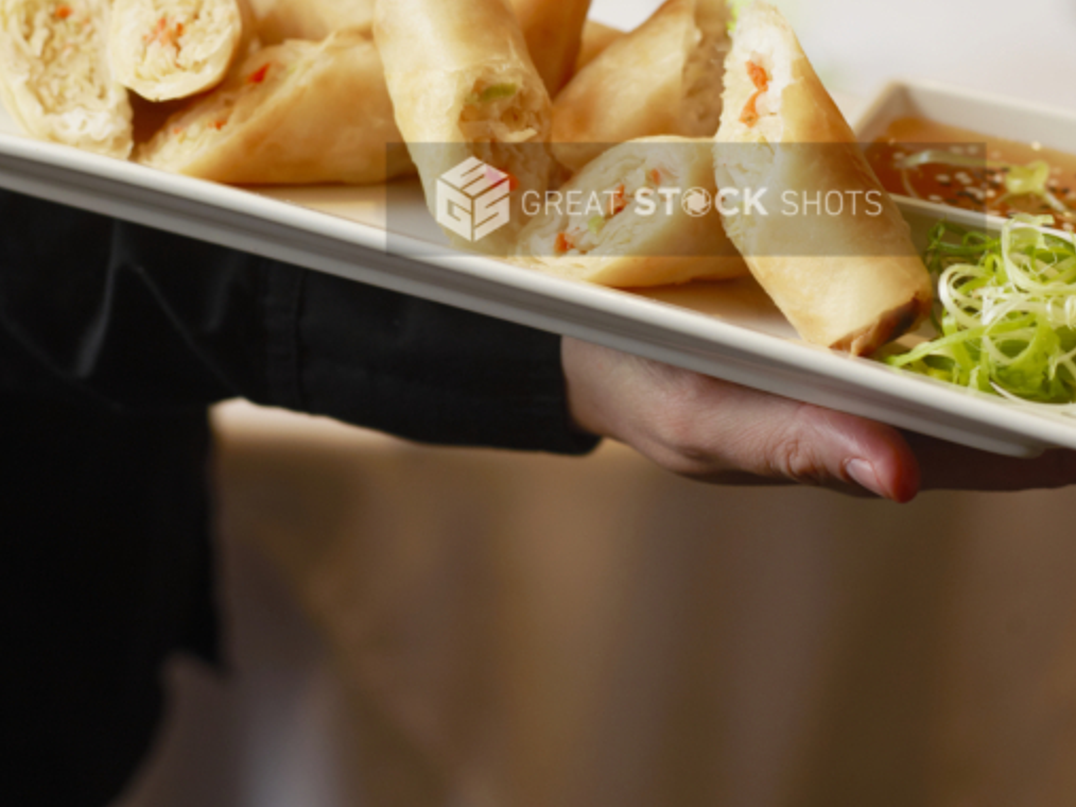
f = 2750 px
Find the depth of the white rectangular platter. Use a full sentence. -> The camera's distance to the white rectangular platter comes out to 611 mm.
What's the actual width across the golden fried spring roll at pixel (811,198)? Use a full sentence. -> Side to side, the width of the golden fried spring roll at pixel (811,198) is about 35 mm.
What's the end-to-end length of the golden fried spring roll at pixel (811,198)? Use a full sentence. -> Physically, the golden fried spring roll at pixel (811,198) is about 79 mm in length.
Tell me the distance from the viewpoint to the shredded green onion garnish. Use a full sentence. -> The shredded green onion garnish appears at a camera distance of 609 mm.
